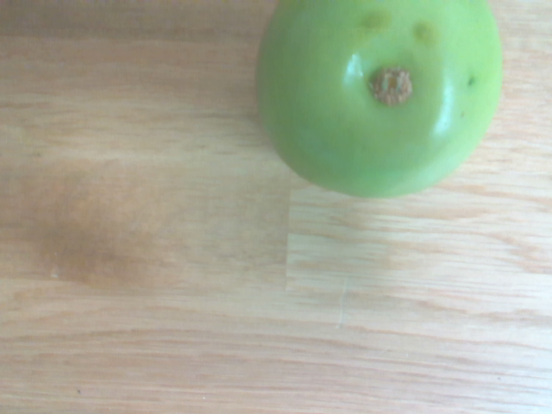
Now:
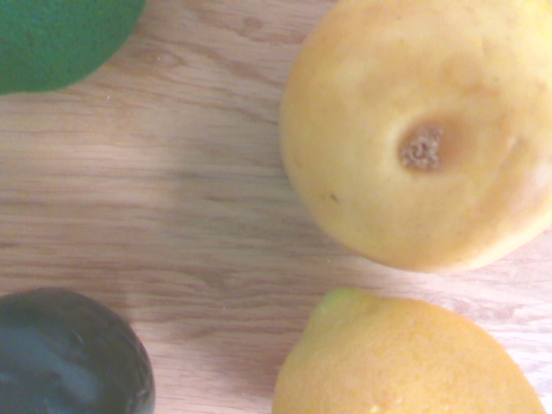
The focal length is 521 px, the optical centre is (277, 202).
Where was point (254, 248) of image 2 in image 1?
out of view
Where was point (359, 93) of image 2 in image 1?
out of view
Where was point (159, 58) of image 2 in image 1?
out of view
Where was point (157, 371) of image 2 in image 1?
out of view
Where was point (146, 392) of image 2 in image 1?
out of view
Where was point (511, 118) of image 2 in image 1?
out of view
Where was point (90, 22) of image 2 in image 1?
out of view
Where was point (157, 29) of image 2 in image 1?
out of view
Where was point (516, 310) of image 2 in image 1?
out of view
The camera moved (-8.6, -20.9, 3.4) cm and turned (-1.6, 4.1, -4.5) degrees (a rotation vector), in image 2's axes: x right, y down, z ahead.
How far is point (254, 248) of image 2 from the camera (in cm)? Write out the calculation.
In image 1: out of view, so can't triangulate
Depth by eye ≈ 17.2 cm
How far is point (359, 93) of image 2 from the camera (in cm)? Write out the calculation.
In image 1: out of view, so can't triangulate
Depth by eye ≈ 10.6 cm
